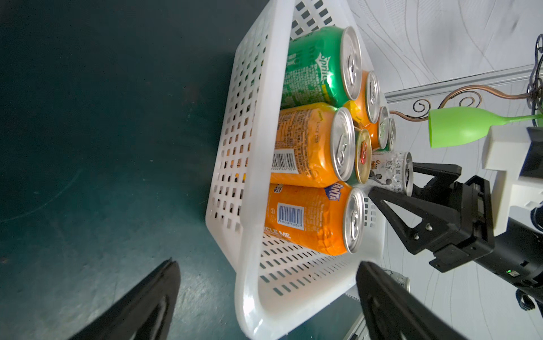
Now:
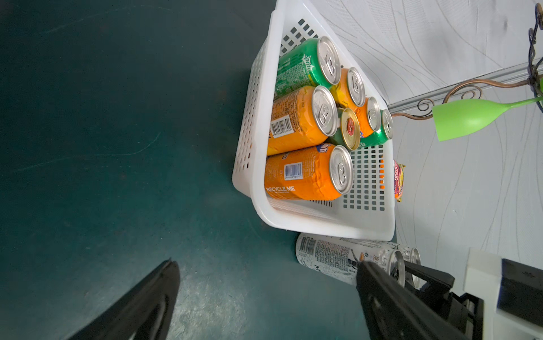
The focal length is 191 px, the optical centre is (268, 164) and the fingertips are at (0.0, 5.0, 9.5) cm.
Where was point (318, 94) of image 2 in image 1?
[337, 121]
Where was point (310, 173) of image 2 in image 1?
[315, 227]
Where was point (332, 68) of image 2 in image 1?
[353, 75]
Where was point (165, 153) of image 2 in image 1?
[94, 200]
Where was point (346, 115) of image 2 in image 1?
[361, 138]
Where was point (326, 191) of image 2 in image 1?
[334, 251]
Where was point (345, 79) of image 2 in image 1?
[364, 86]
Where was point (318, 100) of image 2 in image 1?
[336, 130]
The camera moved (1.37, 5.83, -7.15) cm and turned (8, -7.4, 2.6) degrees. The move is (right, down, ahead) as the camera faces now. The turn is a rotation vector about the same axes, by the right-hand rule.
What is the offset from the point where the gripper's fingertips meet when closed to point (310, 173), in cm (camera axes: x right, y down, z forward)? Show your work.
Same point in image 1: (315, 227)
Lens distortion: small
With the camera's turn undone = (315, 227) rotated by (-8, 7.4, -2.6) degrees = (350, 259)
Parallax in y = 259 − 173 = 86 px
Pixels from centre = 259 − 164 = 95 px
Depth = (focal length × move down − pixels from centre × move ahead) ÷ parallax = (191 × 5.83 − 95 × (-7.15)) ÷ 86 = (1113.53 − (-679.25)) ÷ 86 = 1792.78 ÷ 86 = 20.8 cm
Right of the camera = (x − centre x) × depth ÷ focal length = (310 − 268) × 20.8 ÷ 191 = 4.6 cm
Down from the camera = (y − centre y) × depth ÷ focal length = (173 − 164) × 20.8 ÷ 191 = 1.0 cm
Offset = (right, down, depth) − fingertips = (4.6, 1.0, 20.8) − (0.0, 5.0, 9.5) = (4.6, -4.0, 11.3) cm
Would the fingertips close on that exact spot? no
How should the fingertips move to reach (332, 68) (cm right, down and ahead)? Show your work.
Same point in image 1: (353, 75)
Lens distortion: small
With the camera's turn undone = (353, 75) rotated by (-8, 7.4, -2.6) degrees = (375, 97)
Parallax in x = 375 − 332 = 43 px
Pixels from centre = 375 − 268 = 107 px
Depth = (focal length × move right − pixels from centre × move ahead) ÷ parallax = (191 × 1.37 − 107 × (-7.15)) ÷ 43 = (261.67 − (-765.05)) ÷ 43 = 1026.72 ÷ 43 = 23.9 cm
Right of the camera ≈ 8.0 cm
Down from the camera ≈ -11.4 cm
Offset = (right, down, depth) − fingertips = (8.0, -11.4, 23.9) − (0.0, 5.0, 9.5) = (8.0, -16.4, 14.4) cm
Would the fingertips close on that exact spot? no
